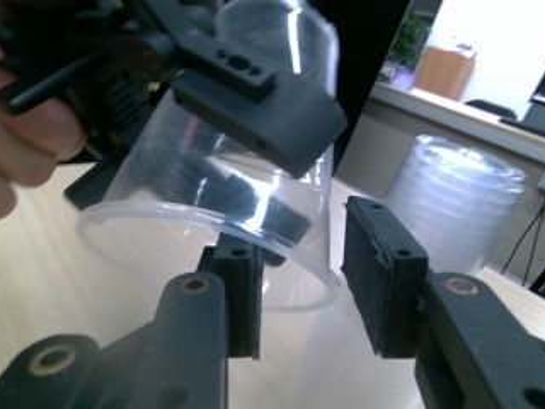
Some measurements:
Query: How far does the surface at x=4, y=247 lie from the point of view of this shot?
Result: Maybe 303 mm.
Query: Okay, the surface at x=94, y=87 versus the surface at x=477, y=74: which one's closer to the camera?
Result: It's the surface at x=94, y=87.
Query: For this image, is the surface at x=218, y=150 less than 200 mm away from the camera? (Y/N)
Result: Y
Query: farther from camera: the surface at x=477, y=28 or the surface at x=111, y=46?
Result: The surface at x=477, y=28 is the farther one.
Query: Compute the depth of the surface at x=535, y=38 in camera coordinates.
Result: That's 2457 mm.
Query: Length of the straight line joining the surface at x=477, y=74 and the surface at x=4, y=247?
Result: It's about 3179 mm.
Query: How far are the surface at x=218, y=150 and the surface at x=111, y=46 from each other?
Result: 45 mm
